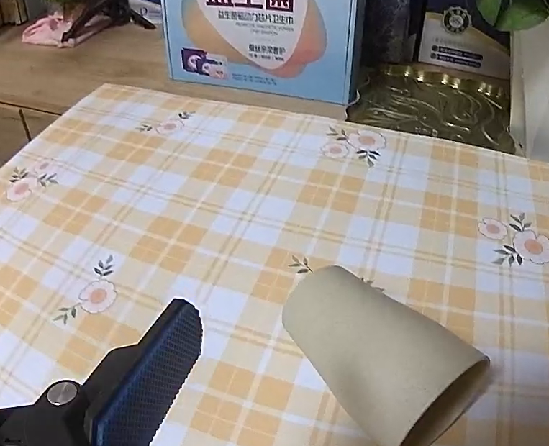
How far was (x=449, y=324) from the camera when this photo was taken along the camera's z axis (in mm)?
278

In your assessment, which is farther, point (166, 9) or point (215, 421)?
point (166, 9)

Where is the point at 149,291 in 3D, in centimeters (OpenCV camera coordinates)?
(-9.2, 5.1, 31.3)

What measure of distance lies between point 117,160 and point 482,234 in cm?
35.1

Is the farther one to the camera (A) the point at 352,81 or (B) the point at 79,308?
(A) the point at 352,81

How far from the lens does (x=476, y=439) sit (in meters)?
0.217

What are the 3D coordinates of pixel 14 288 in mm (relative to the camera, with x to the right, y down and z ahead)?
(-213, 57, 312)

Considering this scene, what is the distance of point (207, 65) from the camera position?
58.4 centimetres

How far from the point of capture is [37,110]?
0.630m

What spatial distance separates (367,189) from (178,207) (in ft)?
0.546

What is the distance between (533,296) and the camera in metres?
0.287

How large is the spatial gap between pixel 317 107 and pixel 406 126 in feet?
0.377

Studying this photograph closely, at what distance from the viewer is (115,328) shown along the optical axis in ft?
0.952

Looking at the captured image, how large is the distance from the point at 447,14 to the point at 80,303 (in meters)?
0.612

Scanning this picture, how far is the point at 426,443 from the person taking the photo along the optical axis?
218 mm

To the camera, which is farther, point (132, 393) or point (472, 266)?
point (472, 266)

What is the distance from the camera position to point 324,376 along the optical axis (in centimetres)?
23.1
